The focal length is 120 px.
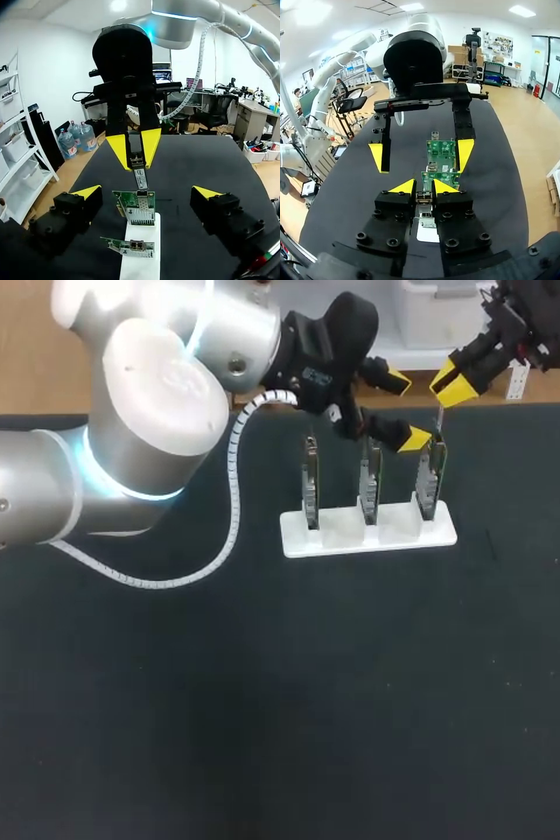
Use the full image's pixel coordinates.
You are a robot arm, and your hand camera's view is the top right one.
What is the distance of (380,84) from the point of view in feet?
12.894

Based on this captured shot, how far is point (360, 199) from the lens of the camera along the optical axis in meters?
0.305

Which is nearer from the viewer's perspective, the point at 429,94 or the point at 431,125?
the point at 429,94

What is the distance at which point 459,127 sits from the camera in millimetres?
136

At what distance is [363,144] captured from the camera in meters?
0.488

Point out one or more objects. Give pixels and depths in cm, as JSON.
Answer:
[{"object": "module", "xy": [423, 198], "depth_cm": 9.8}, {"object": "boards", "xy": [442, 153], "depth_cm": 26.9}]

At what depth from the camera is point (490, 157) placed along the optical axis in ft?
1.201

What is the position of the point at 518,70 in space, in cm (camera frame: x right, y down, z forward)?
(331.5, -236.4, 264.3)

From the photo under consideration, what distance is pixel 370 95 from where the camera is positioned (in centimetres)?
315.3

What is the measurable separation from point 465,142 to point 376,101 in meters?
0.136

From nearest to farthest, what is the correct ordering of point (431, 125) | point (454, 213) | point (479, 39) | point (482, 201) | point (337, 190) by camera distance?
point (454, 213) → point (482, 201) → point (337, 190) → point (431, 125) → point (479, 39)

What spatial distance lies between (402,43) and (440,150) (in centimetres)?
21.7

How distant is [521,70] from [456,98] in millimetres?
4798

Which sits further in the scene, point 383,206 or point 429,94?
point 429,94

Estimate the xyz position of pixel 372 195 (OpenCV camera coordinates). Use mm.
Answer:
(-140, 162, 315)

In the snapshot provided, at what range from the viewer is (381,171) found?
14.2cm

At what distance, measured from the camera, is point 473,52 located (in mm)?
1600

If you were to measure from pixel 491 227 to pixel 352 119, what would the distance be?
2.461 m
